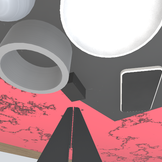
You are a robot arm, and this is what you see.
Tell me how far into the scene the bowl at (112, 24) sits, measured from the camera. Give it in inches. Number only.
7.0
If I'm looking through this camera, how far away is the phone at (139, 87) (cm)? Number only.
26.5
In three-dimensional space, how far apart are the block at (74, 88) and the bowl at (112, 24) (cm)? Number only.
12.2
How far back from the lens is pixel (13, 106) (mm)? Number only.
363
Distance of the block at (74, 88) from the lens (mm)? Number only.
252
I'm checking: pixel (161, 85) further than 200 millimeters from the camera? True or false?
true
